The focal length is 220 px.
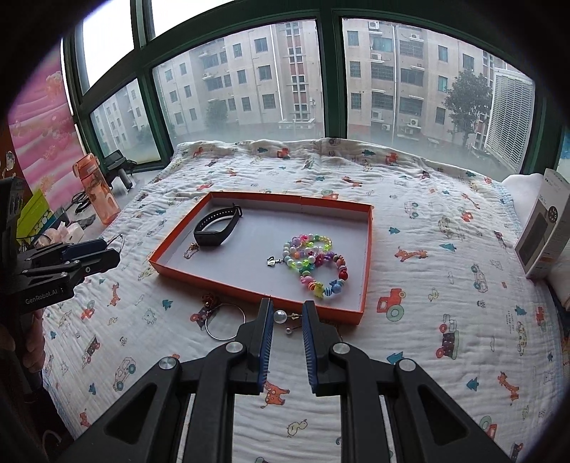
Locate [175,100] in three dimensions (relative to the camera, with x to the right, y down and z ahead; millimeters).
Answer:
(-370, -489, 545)

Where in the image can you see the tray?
(255,255)

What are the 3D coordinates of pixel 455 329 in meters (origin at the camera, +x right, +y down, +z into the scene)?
(0.199, 0.098, 0.186)

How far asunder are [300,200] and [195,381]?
0.32 m

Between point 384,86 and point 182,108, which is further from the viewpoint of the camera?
point 182,108

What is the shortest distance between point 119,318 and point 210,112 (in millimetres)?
613

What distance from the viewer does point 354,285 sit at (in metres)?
0.26

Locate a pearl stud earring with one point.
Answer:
(280,315)

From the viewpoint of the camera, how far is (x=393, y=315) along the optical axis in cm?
21.9

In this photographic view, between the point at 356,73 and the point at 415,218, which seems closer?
the point at 415,218

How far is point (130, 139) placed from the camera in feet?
2.31

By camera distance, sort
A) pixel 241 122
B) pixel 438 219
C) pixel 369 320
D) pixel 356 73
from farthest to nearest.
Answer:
pixel 241 122 > pixel 356 73 > pixel 438 219 > pixel 369 320

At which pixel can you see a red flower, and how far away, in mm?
[210, 301], 260 mm

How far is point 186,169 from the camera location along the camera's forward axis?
1.894 feet

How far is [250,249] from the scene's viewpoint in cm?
31.9

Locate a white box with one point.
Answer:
[545,232]

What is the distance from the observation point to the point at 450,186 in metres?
0.38

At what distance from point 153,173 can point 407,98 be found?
34.44 inches

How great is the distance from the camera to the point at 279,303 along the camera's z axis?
0.23 m

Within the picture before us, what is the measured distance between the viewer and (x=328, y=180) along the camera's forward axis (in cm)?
43.2

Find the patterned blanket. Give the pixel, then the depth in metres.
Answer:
(445,285), 0.232 metres

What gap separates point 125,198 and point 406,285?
815 mm
